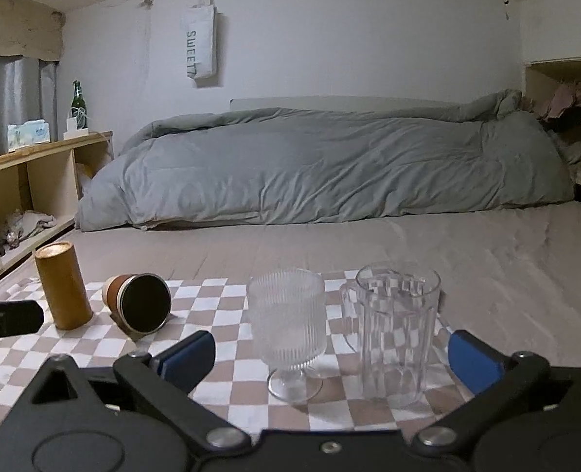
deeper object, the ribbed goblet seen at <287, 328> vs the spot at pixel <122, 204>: The spot at pixel <122, 204>.
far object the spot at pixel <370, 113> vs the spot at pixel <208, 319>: The spot at pixel <370, 113>.
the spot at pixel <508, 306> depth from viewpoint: 0.578 meters.
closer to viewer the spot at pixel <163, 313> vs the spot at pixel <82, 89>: The spot at pixel <163, 313>.
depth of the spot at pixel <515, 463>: 0.041 meters.
